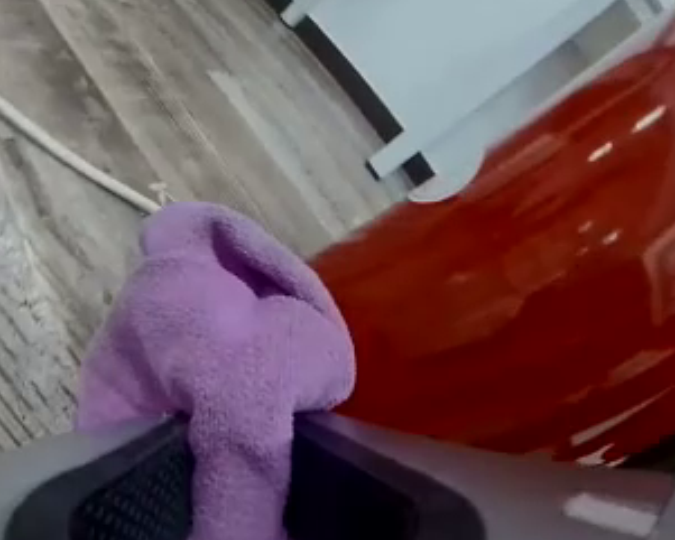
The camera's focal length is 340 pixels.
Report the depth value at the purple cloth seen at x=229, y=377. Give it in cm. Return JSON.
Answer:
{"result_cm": 8.1}
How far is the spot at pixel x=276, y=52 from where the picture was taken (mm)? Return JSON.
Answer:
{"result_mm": 714}
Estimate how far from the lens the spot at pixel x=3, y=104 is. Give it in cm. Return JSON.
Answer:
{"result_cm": 11.6}
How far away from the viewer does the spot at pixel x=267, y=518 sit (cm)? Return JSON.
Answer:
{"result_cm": 8.2}
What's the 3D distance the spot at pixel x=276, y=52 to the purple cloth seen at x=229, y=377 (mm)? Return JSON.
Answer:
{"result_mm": 839}
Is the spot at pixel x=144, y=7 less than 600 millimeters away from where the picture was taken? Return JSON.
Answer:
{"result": true}
